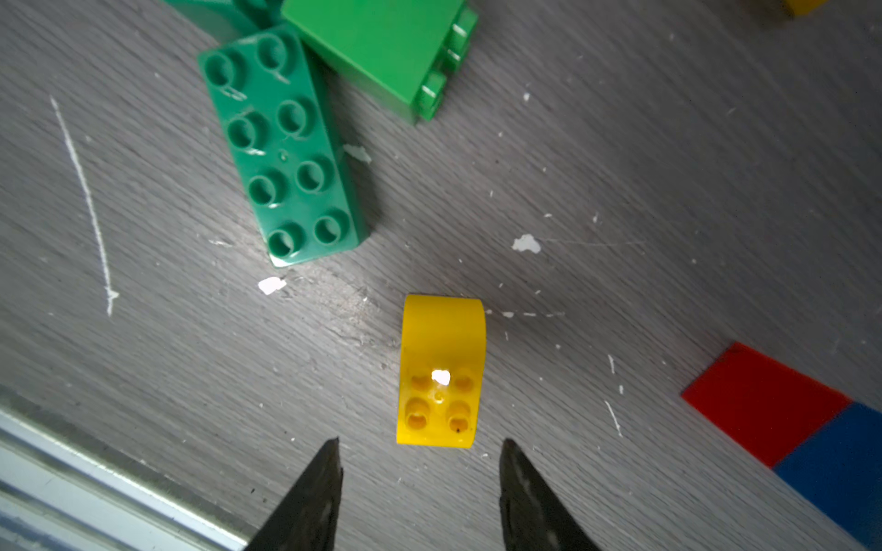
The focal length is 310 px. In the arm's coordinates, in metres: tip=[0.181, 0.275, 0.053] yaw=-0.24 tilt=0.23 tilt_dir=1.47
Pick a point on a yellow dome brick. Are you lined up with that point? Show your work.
Yellow dome brick: at (441, 372)
Where the gripper would land: (429, 410)
Gap right in the image ≈ 0.004 m
Gap up in the image ≈ 0.014 m
Image right, in the arm's axes = (cos(yaw), sin(yaw)) = (cos(-0.24), sin(-0.24)) = (0.971, -0.238)
Image up, in the arm's axes = (-sin(yaw), cos(yaw)) = (0.238, 0.971)
Move = gap right × image right + gap up × image up = 0.004 × (0.971, -0.238) + 0.014 × (0.238, 0.971) = (0.007, 0.013) m
New position = tip + move = (0.181, 0.275) + (0.007, 0.013) = (0.188, 0.288) m
Length of the move = √(0.007² + 0.013²) = 0.015 m
Lined up (within 0.02 m)? 0.015 < 0.02, so yes
